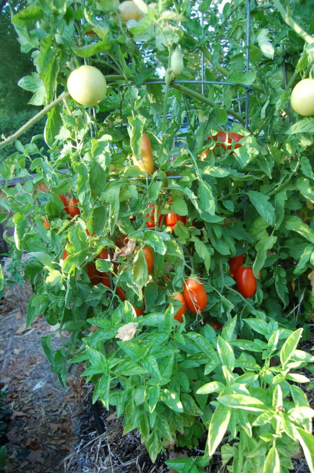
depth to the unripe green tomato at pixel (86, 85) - 80.6 cm
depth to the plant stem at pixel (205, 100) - 97.0 cm
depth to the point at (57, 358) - 103.7 cm
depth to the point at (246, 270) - 106.7 cm
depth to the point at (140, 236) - 90.6 cm
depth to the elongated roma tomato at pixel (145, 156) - 93.6 cm
